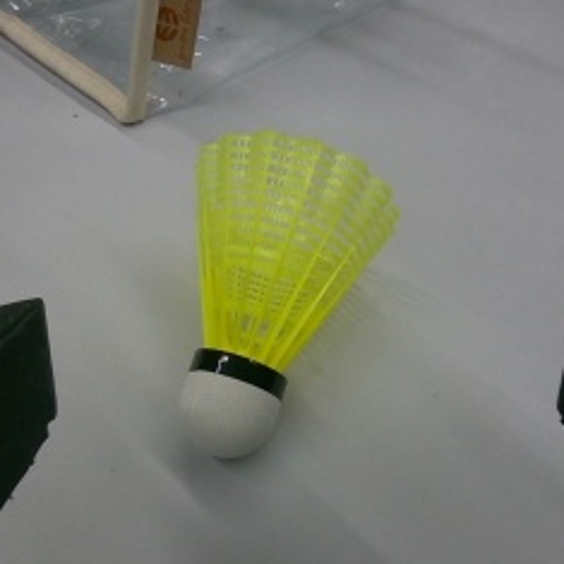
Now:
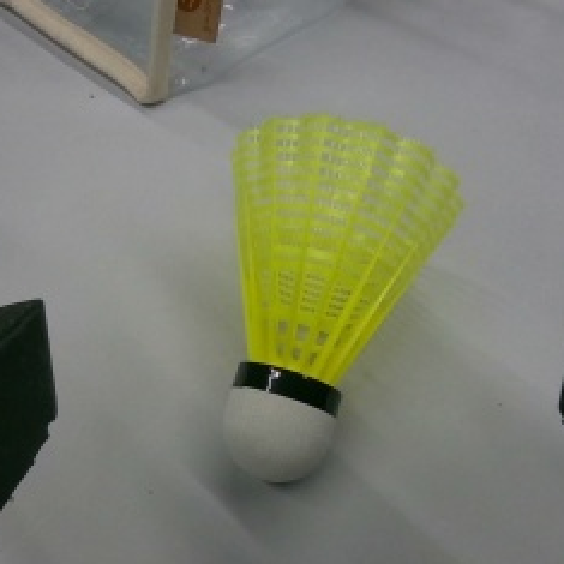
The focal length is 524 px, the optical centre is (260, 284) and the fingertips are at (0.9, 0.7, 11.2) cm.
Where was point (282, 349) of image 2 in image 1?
[232, 336]
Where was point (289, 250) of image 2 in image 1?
[239, 249]
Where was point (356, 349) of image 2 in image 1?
[300, 338]
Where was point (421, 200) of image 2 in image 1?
[357, 207]
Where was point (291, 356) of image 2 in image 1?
[240, 343]
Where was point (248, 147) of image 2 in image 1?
[207, 159]
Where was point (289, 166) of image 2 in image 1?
[241, 176]
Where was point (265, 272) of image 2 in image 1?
[219, 268]
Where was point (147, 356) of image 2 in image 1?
[115, 347]
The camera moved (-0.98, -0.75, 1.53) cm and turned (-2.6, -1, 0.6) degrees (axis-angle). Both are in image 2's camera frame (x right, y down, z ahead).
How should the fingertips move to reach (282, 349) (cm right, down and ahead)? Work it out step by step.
Match in image 1: (232, 336)
Lens distortion: small
With the camera's turn undone = (232, 336) rotated by (2.6, 1, -0.6) degrees = (242, 312)
Shift in x = 242 − 282 = -40 px
Pixels from centre = 242 − 260 = -18 px
Depth = (focal length × move right − pixels from centre × move ahead) ÷ shift = (524 × (-0.98) − (-18) × 1.53) ÷ (-40) = (-513.52 − (-27.54)) ÷ (-40) = -485.98 ÷ (-40) = 12.1 cm
Right of the camera = (x − centre x) × depth ÷ focal length = (282 − 260) × 12.1 ÷ 524 = 0.5 cm
Down from the camera = (y − centre y) × depth ÷ focal length = (349 − 284) × 12.1 ÷ 524 = 1.5 cm
Offset = (right, down, depth) − fingertips = (0.5, 1.5, 12.1) − (0.9, 0.7, 11.2) = (-0.4, 0.8, 0.9) cm
Between the fingers? maybe
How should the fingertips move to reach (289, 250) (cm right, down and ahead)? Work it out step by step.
Match in image 1: (239, 249)
Lens distortion: small
With the camera's turn undone = (239, 249) rotated by (2.6, 1, -0.6) degrees = (248, 225)
Shift in x = 248 − 289 = -41 px
Pixels from centre = 248 − 260 = -12 px
Depth = (focal length × move right − pixels from centre × move ahead) ÷ shift = (524 × (-0.98) − (-12) × 1.53) ÷ (-41) = (-513.52 − (-18.36)) ÷ (-41) = -495.16 ÷ (-41) = 12.1 cm
Right of the camera = (x − centre x) × depth ÷ focal length = (289 − 260) × 12.1 ÷ 524 = 0.7 cm
Down from the camera = (y − centre y) × depth ÷ focal length = (250 − 284) × 12.1 ÷ 524 = -0.8 cm
Offset = (right, down, depth) − fingertips = (0.7, -0.8, 12.1) − (0.9, 0.7, 11.2) = (-0.2, -1.5, 0.9) cm
Between the fingers? maybe
